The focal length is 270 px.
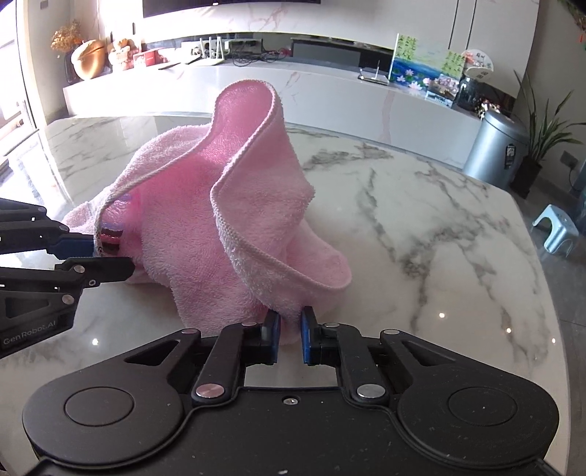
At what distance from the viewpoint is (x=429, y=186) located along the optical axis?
33.9 centimetres

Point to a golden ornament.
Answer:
(88, 59)

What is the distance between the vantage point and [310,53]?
1.305 m

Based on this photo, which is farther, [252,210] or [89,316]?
[89,316]

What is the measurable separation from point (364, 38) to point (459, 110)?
0.635 metres

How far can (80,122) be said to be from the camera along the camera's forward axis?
48.3cm

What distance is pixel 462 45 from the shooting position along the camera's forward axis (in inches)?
37.39

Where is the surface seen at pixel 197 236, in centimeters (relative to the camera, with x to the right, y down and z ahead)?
(-5.8, -0.6, 16.4)

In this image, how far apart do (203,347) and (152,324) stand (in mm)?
129

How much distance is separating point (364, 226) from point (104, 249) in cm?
23.5

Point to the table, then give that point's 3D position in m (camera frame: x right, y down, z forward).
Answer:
[421,227], at (0.144, -0.020, 0.279)

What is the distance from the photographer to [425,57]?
1.066 m

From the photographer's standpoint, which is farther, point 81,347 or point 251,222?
point 81,347

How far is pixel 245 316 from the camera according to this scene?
0.144 metres

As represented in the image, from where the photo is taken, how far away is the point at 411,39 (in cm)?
102.2

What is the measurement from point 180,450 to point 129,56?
235.5cm

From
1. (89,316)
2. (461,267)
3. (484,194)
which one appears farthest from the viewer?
(484,194)

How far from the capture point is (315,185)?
314 millimetres

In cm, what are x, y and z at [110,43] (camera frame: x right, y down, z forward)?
(-144.0, -161.2, 136.9)
